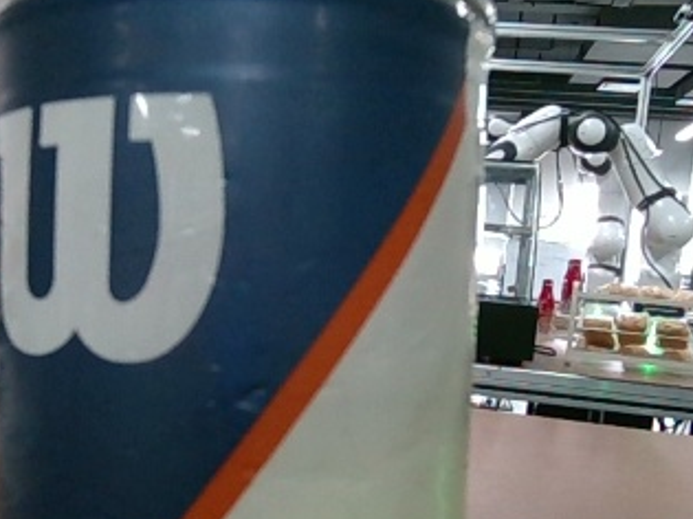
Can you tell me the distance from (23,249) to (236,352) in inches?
1.10

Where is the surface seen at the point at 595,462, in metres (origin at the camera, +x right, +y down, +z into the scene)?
(0.247, 0.203, 0.849)

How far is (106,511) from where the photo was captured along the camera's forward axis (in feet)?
0.304

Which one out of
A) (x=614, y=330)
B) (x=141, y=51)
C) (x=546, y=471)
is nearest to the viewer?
(x=141, y=51)

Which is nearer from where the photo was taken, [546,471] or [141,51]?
[141,51]

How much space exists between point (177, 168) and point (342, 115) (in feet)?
0.060

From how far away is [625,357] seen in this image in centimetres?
188.0

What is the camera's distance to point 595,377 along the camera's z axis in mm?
1684

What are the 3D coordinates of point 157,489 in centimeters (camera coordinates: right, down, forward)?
(-2.1, 2.6, 9.2)

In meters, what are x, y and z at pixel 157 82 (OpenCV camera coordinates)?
(-0.020, -0.018, 0.090)

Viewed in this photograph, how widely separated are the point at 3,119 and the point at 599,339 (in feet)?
6.362

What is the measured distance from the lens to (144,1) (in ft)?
0.294

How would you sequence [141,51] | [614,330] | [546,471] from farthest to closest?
1. [614,330]
2. [546,471]
3. [141,51]

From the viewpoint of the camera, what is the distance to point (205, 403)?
91mm

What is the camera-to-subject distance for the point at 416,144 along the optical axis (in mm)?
98

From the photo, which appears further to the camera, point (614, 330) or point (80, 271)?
point (614, 330)

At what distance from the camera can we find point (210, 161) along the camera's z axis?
0.297ft

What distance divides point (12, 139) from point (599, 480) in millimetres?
755

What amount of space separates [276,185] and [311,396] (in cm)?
2.3

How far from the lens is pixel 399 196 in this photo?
97 mm

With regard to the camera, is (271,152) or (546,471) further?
(546,471)

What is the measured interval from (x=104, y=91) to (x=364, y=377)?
0.042 m

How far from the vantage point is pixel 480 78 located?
10.7cm
